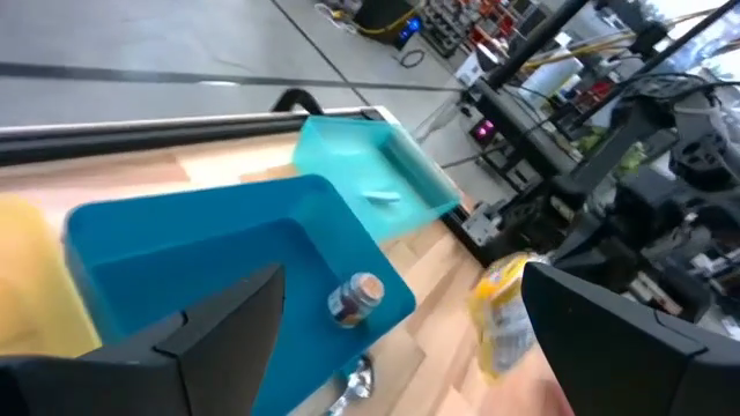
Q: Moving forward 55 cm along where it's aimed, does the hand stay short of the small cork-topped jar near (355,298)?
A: No.
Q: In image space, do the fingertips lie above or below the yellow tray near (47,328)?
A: Above.
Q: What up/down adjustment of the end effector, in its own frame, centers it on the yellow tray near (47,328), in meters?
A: 0.097 m down.
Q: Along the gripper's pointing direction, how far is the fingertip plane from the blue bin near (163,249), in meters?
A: About 0.201 m.
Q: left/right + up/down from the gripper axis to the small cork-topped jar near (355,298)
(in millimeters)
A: 29 mm to the left; 151 mm down.
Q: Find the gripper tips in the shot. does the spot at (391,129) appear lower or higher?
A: Higher.
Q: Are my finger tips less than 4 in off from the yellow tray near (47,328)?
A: No.
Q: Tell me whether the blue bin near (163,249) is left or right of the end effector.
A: Left.
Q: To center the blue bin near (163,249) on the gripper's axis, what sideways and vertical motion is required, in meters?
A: 0.197 m to the left; 0.088 m down.
